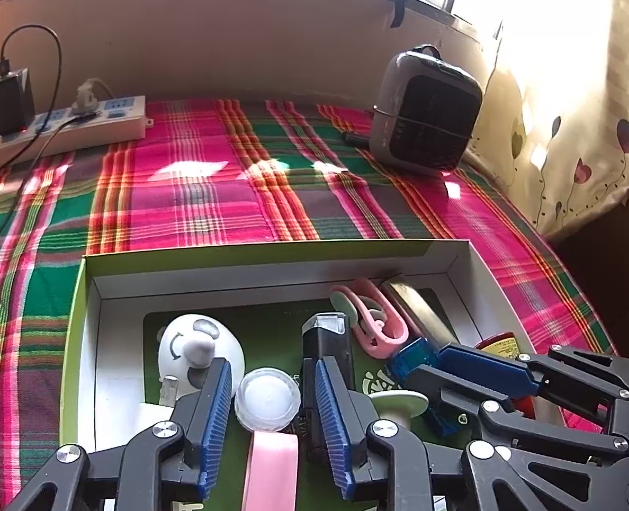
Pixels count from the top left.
Let me know the depth of pixel [295, 113]. Answer in centimeters. Just the number. 40.4
Along the viewing direction, how far away is pixel [89, 204], in centimeters? Just the number. 19.7
Figure out whether pixel [218, 431] or pixel [395, 343] is nearer the camera. pixel [218, 431]
Which of pixel [302, 320] or pixel [136, 353] is the shorter distance from the camera? pixel [136, 353]
Distance of pixel [427, 322] from the lens, in centimeters? Just the number. 18.4
